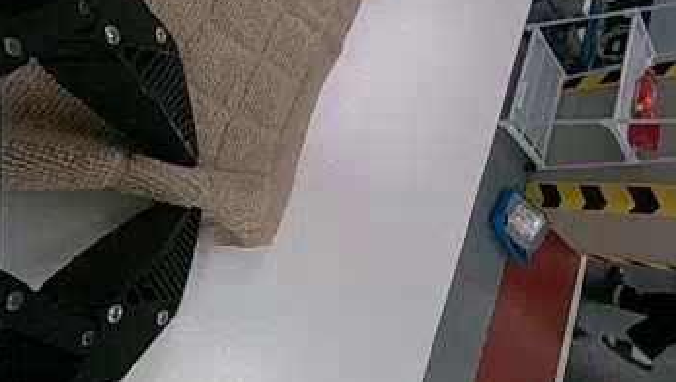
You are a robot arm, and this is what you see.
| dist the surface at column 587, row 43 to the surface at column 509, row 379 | 172 cm |
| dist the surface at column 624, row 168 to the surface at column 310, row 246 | 194 cm |
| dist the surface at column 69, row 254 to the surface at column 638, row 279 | 411 cm |
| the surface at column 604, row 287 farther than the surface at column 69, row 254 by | 266 cm |
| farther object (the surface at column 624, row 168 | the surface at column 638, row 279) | the surface at column 638, row 279 |
